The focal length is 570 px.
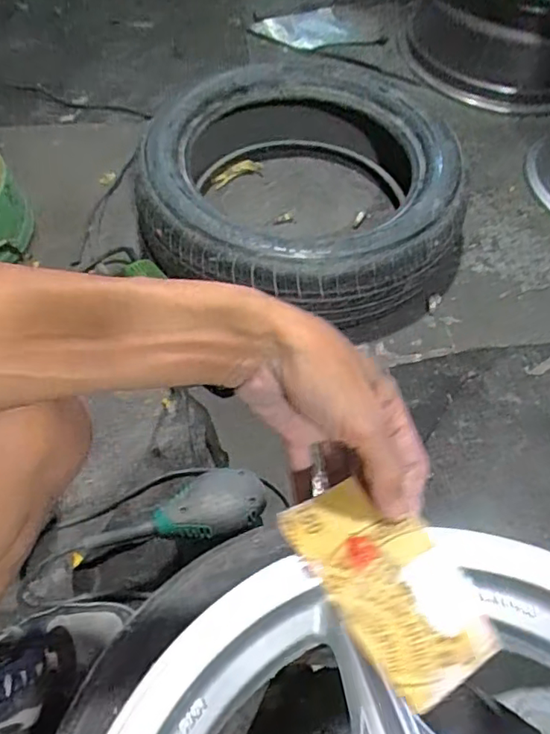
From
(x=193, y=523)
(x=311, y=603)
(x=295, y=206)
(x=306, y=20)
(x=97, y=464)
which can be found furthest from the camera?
(x=306, y=20)

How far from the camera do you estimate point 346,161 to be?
1.04m

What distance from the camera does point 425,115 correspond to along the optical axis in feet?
3.06

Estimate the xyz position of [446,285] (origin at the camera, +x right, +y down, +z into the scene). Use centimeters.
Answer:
(27.6, -13.2, 91.5)

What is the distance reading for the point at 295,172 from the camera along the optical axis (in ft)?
3.57

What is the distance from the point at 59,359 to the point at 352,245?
538 millimetres

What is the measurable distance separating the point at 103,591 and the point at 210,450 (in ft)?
0.68

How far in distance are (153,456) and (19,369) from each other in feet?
1.57

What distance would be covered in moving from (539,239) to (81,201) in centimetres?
85.1

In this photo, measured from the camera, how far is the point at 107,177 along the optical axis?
107.7cm

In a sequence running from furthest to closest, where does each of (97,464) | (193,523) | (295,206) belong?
(295,206) → (97,464) → (193,523)

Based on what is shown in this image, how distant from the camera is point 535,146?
44.20 inches

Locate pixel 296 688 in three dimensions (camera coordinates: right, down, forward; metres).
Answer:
(0.023, 0.350, 0.617)

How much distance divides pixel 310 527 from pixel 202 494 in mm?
301

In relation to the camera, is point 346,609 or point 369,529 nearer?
point 346,609

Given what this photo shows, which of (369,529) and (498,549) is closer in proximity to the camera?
(369,529)

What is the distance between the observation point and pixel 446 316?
0.88m

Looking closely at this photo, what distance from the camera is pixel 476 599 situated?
0.37 metres

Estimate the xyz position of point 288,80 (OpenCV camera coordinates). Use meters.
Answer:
(0.023, -0.485, 0.962)

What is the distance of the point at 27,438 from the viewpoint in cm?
30.7

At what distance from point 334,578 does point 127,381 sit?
0.15 m

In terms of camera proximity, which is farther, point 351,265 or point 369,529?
point 351,265

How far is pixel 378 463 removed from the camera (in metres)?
0.29
